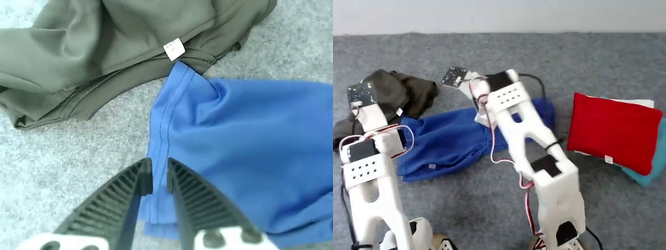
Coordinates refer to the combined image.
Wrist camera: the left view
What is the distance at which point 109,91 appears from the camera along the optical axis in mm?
194

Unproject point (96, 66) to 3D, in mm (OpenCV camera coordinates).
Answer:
(-49, -43, 178)

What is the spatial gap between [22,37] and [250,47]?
0.17 m

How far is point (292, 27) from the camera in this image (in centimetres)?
20.6

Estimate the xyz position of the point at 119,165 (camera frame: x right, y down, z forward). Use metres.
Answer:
(-0.036, 0.035, 0.198)

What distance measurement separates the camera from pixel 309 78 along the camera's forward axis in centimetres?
20.7

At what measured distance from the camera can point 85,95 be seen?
0.19 meters

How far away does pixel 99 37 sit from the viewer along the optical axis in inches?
6.73

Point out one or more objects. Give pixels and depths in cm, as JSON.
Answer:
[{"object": "small white label", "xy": [173, 48], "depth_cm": 17.5}]

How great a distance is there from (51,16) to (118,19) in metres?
0.06

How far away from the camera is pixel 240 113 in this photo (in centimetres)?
18.8

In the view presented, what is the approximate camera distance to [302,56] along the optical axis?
0.21 metres

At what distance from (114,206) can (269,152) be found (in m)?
0.14

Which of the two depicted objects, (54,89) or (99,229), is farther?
(54,89)

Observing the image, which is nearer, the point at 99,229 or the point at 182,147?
the point at 99,229

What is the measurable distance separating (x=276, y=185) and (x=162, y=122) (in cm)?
10.4

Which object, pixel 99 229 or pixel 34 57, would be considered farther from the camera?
pixel 34 57

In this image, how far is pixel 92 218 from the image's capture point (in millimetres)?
85
